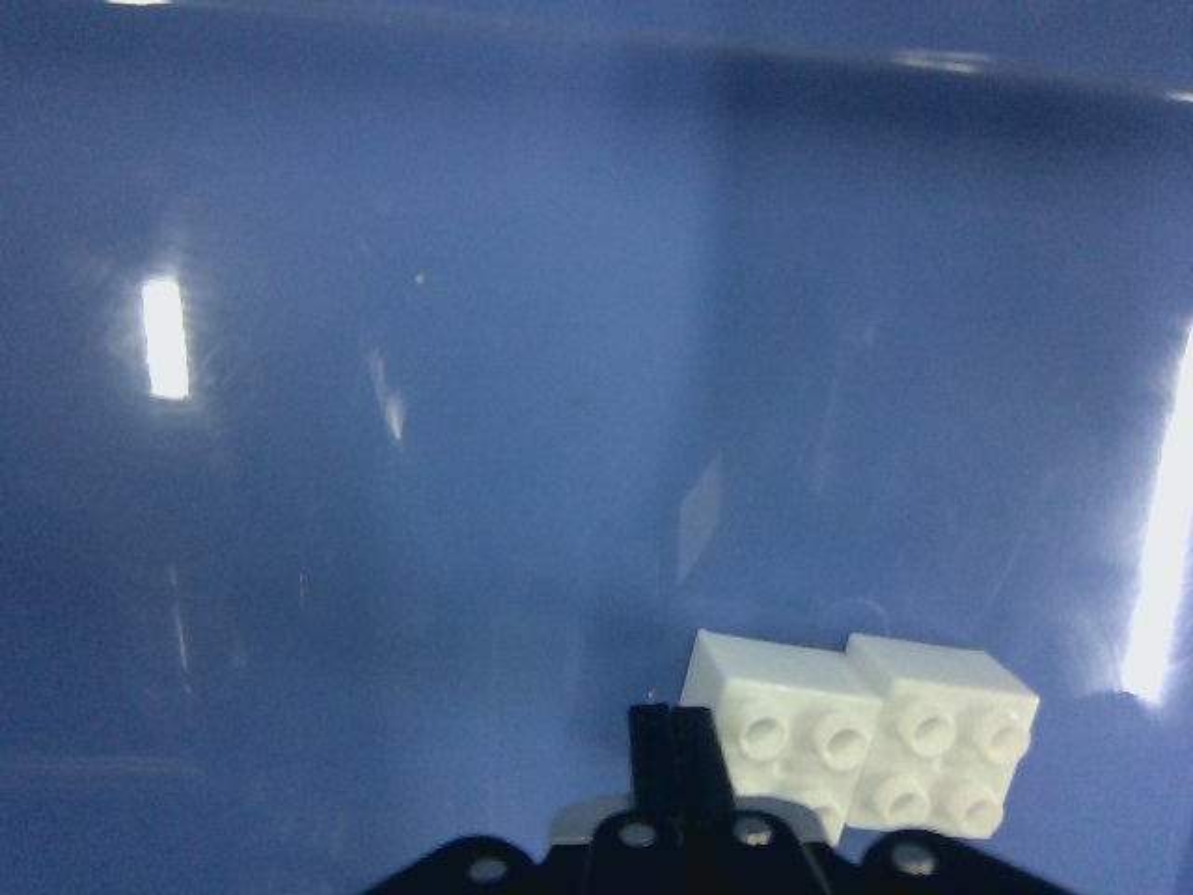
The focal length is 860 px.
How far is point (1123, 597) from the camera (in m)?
0.187
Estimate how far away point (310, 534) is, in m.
0.156
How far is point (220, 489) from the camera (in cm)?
15.2
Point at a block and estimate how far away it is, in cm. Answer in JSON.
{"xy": [793, 707], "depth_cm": 15.8}
